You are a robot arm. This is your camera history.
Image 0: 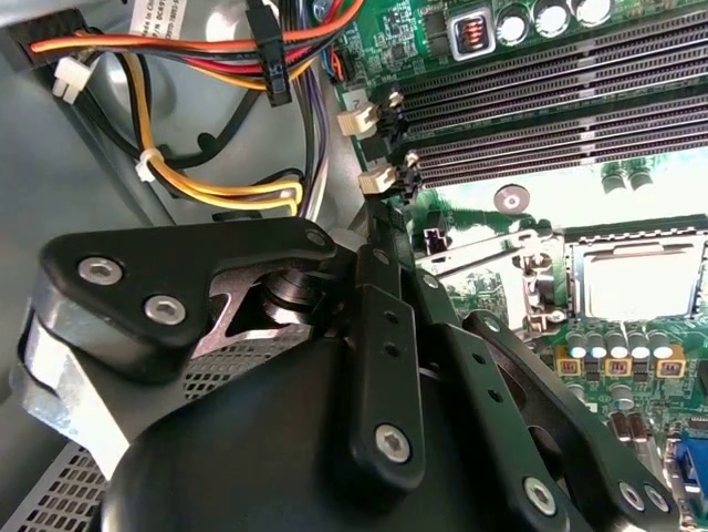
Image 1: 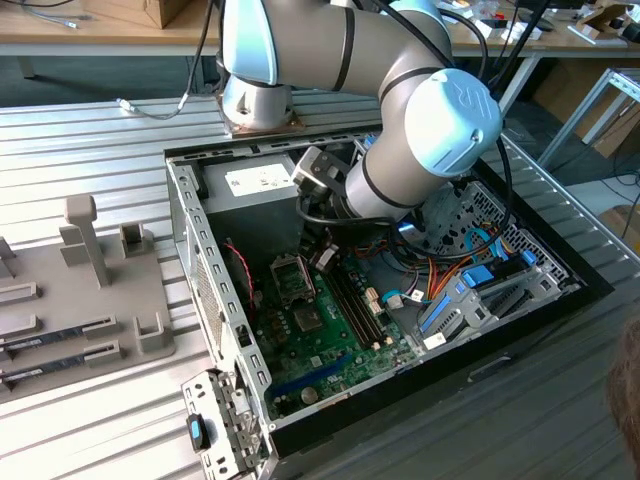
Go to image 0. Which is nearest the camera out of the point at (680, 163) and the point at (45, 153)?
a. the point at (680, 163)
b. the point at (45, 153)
a. the point at (680, 163)
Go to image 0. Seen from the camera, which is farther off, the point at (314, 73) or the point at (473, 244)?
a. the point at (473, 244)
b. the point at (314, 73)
a. the point at (473, 244)
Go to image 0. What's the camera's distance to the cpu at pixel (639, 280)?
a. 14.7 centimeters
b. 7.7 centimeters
a. 14.7 centimeters
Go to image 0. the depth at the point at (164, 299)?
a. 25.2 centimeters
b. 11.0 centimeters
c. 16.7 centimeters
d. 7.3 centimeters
d. 7.3 centimeters
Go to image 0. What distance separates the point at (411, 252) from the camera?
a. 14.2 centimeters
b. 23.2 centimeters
a. 14.2 centimeters
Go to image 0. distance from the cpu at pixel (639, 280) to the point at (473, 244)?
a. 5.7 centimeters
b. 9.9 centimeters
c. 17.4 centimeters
a. 5.7 centimeters
